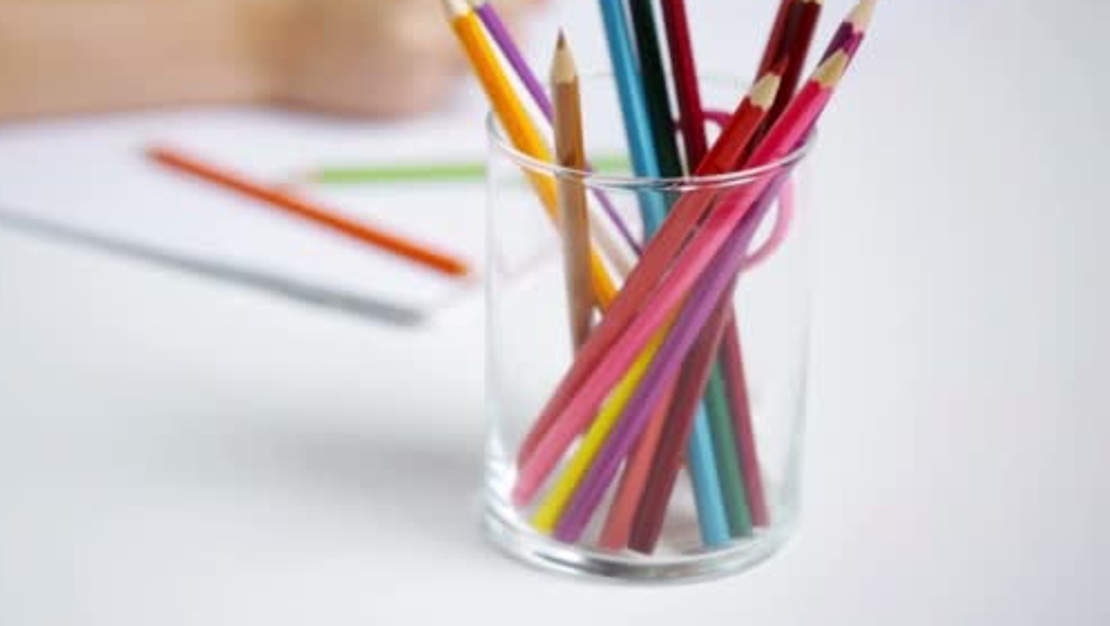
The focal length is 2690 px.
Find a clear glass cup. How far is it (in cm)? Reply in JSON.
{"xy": [677, 381], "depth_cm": 72.1}
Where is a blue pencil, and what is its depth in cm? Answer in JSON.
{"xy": [651, 224], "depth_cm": 72.7}
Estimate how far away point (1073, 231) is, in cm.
95.8
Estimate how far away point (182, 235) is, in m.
0.977
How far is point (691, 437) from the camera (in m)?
0.732
